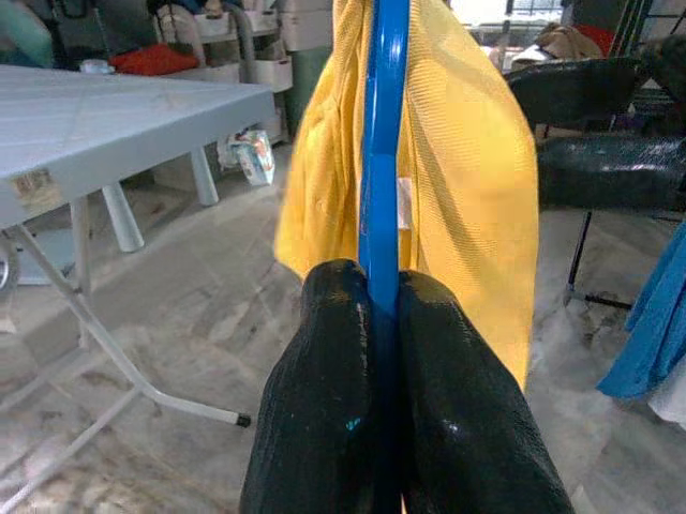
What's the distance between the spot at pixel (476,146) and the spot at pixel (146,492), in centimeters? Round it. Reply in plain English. Somewhere around 96 centimeters.
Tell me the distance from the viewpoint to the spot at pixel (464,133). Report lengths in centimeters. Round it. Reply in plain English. I'd say 13 centimeters.
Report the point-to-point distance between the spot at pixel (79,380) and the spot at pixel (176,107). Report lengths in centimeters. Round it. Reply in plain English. My estimate is 83 centimeters.
